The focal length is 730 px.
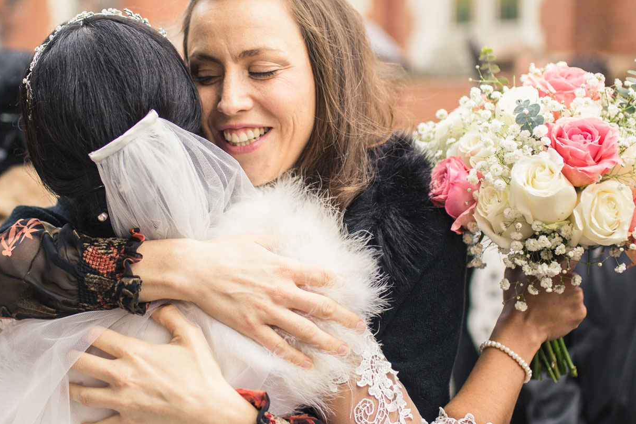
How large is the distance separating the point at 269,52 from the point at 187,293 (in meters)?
0.65

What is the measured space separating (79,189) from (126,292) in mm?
268

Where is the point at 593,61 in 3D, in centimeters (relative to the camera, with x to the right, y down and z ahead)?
(187, -103, 512)

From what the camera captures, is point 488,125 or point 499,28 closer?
point 488,125

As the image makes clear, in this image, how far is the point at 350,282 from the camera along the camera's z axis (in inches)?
65.1

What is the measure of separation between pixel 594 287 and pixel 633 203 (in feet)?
3.41

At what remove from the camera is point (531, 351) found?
1929 millimetres

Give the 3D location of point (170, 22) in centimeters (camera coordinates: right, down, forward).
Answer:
(-48, -62, 232)

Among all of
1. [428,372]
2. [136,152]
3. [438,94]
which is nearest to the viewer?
[136,152]

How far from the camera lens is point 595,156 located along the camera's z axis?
5.94 feet

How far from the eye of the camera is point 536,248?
181 centimetres

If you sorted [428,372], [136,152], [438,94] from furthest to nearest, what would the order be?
[438,94] → [428,372] → [136,152]

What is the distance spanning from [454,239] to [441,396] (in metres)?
0.39

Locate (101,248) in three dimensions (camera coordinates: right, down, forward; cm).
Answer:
(-48, 8, 159)

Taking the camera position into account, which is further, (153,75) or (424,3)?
(424,3)

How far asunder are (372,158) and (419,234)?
0.90 feet

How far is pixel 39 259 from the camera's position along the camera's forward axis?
5.21 ft

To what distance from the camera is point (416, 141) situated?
2.22 metres

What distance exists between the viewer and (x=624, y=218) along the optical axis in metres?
1.79

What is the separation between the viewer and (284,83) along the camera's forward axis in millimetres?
1852

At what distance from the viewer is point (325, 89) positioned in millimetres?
1945

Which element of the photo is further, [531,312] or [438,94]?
[438,94]

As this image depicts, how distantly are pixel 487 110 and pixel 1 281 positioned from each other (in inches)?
51.7
